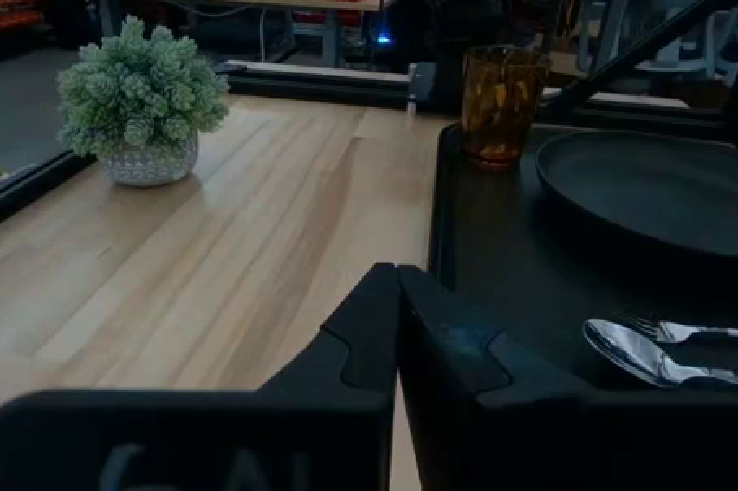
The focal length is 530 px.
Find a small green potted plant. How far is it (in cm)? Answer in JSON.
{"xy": [143, 91], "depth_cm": 43.0}
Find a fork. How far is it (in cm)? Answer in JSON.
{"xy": [664, 330], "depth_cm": 34.9}
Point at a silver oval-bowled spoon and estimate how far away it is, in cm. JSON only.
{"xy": [620, 343], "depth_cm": 31.9}
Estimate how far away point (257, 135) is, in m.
0.641
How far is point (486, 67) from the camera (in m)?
0.520
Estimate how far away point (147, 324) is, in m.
0.343
